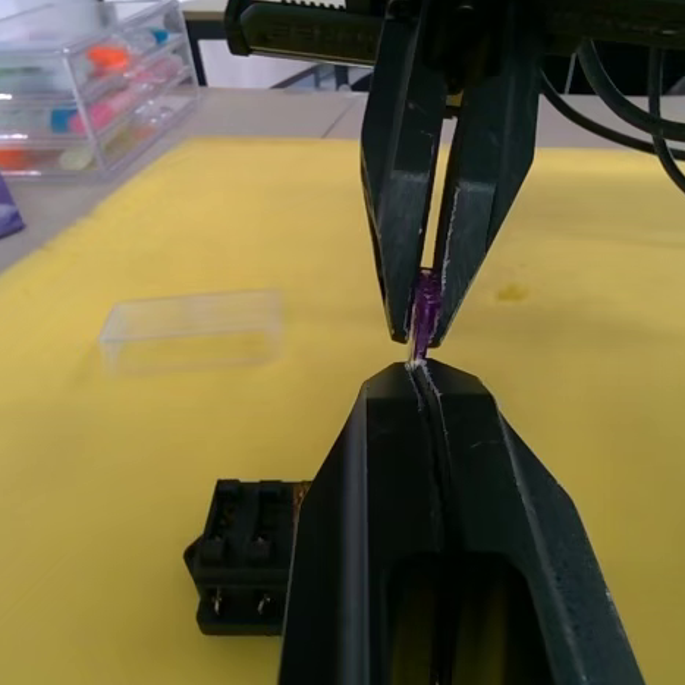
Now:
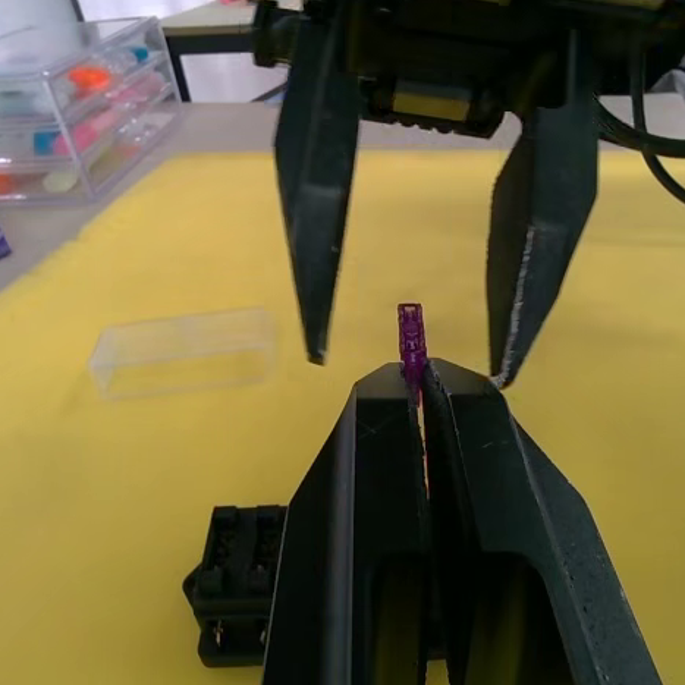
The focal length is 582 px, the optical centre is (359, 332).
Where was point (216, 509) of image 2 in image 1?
[219, 482]
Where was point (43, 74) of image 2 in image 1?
[63, 51]
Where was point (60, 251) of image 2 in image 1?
[74, 228]
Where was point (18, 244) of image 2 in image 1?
[32, 219]
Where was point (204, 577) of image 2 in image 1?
[205, 546]
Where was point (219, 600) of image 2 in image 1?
[219, 570]
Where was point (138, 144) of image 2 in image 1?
[154, 126]
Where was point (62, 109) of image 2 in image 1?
[80, 87]
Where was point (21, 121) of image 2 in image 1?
[39, 97]
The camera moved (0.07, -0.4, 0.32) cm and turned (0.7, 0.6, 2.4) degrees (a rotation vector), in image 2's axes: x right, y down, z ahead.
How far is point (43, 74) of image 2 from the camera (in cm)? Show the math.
Match in image 1: (63, 51)
Lens distortion: small
Without the rotation = (63, 51) rotated by (-0.7, -0.6, -2.4) degrees = (46, 71)
Parallax in x = 46 - 43 = 3 px, too small to triangulate
Depth by eye ≈ 49.6 cm
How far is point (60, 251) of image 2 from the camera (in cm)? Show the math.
Match in image 1: (74, 228)
Lens distortion: small
Without the rotation = (74, 228) rotated by (-0.7, -0.6, -2.4) degrees = (63, 247)
Parallax in y = 247 - 251 = -4 px, too small to triangulate
Depth by eye ≈ 44.7 cm
